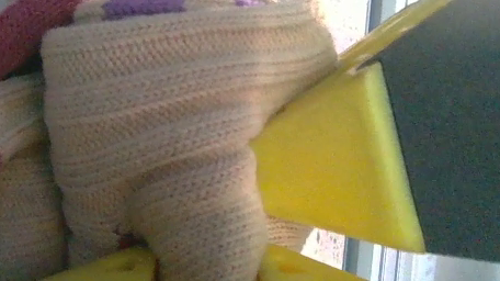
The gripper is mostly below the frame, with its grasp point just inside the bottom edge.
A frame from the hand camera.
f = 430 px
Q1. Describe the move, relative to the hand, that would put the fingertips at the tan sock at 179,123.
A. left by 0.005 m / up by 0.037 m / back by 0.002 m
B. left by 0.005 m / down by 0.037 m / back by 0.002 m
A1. A. left by 0.005 m / up by 0.037 m / back by 0.002 m

